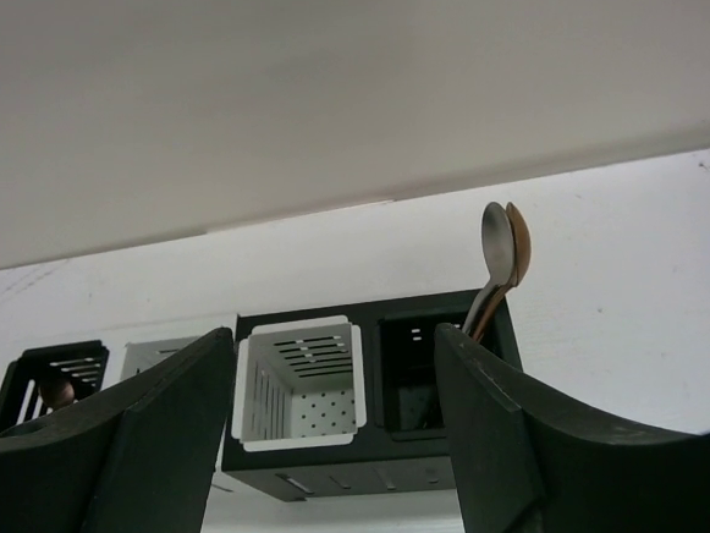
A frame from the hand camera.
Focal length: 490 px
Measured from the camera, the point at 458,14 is 38.8 centimeters away.
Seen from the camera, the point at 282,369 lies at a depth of 38.3 centimeters.
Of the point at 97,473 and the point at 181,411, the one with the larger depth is the point at 181,411.
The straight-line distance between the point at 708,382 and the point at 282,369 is 34.1 centimeters.
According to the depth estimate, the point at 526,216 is 50.6 centimeters from the camera.
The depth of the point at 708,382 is 38.5 centimeters.
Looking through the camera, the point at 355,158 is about 51.0 centimeters away.
